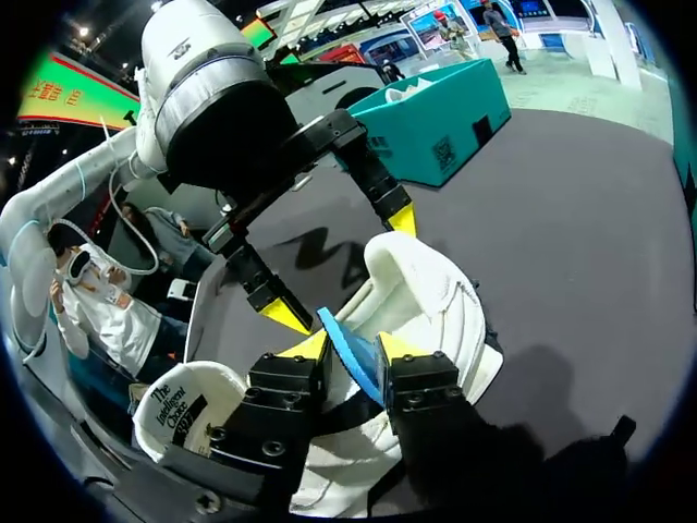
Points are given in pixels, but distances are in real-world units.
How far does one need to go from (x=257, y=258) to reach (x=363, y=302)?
0.080m

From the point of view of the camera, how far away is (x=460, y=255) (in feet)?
0.737

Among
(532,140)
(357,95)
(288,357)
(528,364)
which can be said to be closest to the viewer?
(288,357)

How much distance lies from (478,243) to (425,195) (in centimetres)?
13.7

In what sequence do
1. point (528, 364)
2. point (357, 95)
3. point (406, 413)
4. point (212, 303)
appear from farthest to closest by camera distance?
1. point (357, 95)
2. point (212, 303)
3. point (528, 364)
4. point (406, 413)

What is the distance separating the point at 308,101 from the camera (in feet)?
6.921

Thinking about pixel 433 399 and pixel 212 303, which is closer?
pixel 433 399

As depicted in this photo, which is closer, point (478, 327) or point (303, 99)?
point (478, 327)

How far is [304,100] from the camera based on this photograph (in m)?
2.088

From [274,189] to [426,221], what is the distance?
0.207m

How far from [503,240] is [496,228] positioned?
0.020m

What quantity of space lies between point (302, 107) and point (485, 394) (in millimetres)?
2664

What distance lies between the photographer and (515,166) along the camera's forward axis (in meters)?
0.258

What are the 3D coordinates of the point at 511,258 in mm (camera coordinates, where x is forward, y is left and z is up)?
(184, -151, -7)

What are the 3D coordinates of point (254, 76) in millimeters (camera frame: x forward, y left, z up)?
(70, 42, 74)

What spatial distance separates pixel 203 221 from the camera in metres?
2.078

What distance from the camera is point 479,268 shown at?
200 millimetres

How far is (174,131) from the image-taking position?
0.204ft

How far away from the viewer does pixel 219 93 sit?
0.062 meters

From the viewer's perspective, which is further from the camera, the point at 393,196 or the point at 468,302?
the point at 393,196

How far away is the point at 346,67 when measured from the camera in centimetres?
212.3

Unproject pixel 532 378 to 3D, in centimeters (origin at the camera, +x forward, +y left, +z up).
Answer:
(10.8, -12.7, -9.1)

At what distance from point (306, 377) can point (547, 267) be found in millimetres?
209
